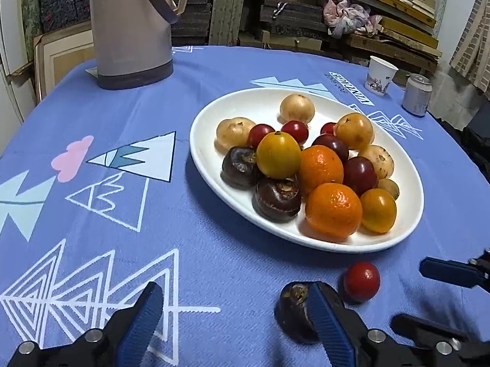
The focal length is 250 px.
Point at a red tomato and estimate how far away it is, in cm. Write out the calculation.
Pixel: (295, 128)
Edges: (286, 122), (307, 138)
Apparent span = sqrt((307 - 286)^2 + (138 - 122)^2) = 26 px
Physical span ≈ 2.8 cm
Depth = focal length * physical span / apparent span = 250 * 2.8 / 26 = 26.9 cm
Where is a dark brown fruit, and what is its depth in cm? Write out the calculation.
Pixel: (277, 199)
Edges: (253, 198), (300, 201)
Apparent span = sqrt((300 - 253)^2 + (201 - 198)^2) = 47 px
Physical span ≈ 3.8 cm
Depth = focal length * physical span / apparent span = 250 * 3.8 / 47 = 20.2 cm
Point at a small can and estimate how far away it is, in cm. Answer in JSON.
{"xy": [419, 87], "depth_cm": 38.8}
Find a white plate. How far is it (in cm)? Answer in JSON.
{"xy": [256, 104], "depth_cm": 30.6}
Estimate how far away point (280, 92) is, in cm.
31.4
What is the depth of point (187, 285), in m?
0.17
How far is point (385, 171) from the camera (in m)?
0.23
